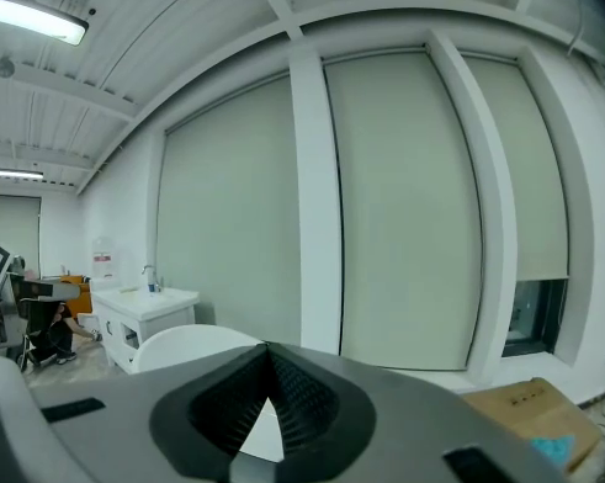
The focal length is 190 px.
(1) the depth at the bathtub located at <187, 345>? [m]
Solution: Roughly 0.891 m.
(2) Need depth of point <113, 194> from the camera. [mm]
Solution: Approximately 1787 mm.
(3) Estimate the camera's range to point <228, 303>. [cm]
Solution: 136.8 cm.
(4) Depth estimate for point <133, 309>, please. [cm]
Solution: The camera is 83.0 cm from point <133, 309>.
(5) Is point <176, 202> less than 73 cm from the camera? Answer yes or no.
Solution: No.
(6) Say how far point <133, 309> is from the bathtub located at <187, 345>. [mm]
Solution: Around 423 mm, point to point.
